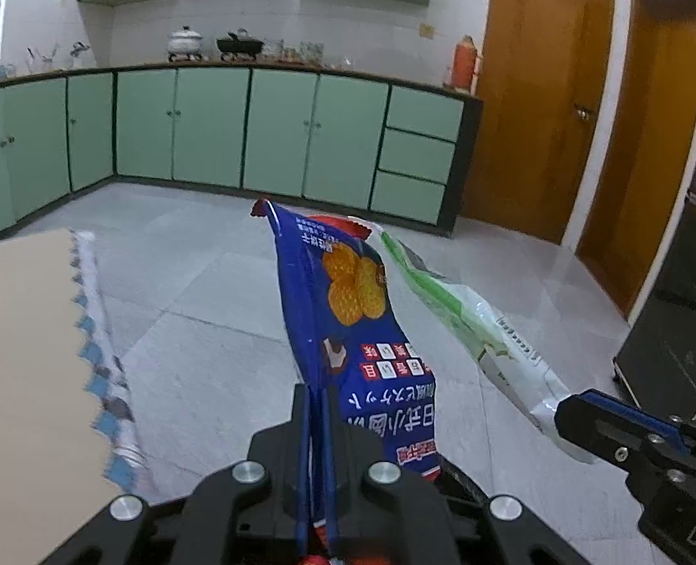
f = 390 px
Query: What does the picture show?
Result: A robot gripper holding a blue snack package in a kitchen with green cabinets.
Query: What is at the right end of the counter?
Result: It is an orange-red thermos-like flask.
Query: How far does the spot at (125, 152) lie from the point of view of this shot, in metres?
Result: About 2.12m
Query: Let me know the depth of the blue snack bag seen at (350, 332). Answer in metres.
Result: About 0.14m
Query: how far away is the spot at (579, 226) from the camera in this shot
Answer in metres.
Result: About 2.41m
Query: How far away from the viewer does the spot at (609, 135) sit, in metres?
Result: About 2.06m
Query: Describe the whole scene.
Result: A black gripper holds a blue snack bag upside down in a kitchen with a pale tiled floor, and a white and green package is beside it. Light green cabinets run along the back, with pots and glasses on the counter, and there are brown wooden doors on the right. A beige surface with a blue and white scalloped edge is on the left.
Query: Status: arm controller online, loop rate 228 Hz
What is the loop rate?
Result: 228 Hz
